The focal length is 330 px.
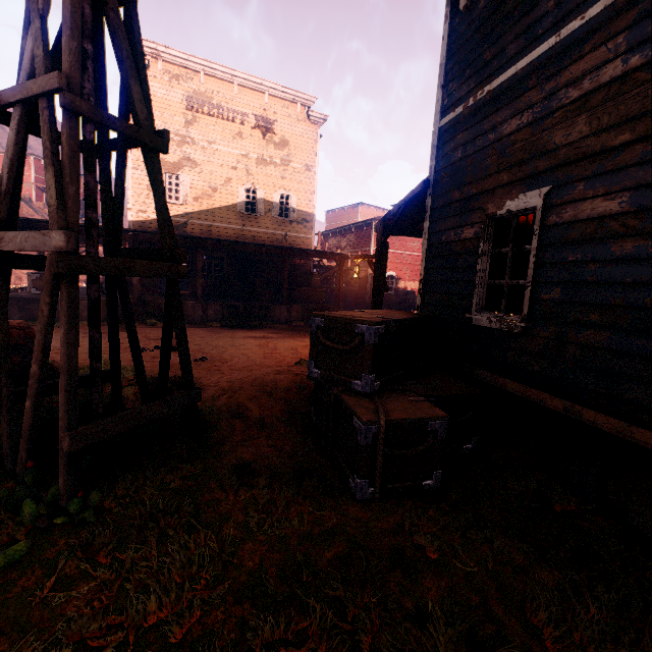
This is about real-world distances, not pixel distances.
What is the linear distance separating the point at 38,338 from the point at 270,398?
3171 millimetres

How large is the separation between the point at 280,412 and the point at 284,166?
58.2 ft

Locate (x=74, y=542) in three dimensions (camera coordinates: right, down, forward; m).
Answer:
(-2.11, 1.82, 2.74)

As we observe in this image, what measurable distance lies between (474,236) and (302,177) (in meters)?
17.1

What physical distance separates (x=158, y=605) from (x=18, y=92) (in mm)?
4562

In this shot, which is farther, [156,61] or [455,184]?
[156,61]

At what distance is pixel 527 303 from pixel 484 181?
199 cm

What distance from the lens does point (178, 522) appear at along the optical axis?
2.89m

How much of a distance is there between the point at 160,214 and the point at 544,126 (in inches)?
184

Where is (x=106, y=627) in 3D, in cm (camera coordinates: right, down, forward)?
(-142, 195, 211)

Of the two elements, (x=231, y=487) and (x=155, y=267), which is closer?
(x=231, y=487)

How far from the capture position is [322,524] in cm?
293

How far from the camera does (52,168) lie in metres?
2.95

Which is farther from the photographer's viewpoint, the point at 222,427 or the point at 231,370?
the point at 231,370

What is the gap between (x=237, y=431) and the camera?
182 inches

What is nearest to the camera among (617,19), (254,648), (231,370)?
(254,648)

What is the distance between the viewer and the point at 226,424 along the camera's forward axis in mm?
4746

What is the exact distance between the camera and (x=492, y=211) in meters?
4.54

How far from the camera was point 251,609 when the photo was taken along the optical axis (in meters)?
2.23

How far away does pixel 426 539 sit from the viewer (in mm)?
2838

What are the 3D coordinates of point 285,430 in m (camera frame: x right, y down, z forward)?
(-0.59, 1.53, 4.77)

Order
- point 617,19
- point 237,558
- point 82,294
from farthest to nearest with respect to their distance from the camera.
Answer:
point 82,294
point 617,19
point 237,558

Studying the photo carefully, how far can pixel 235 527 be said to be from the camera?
2848 mm
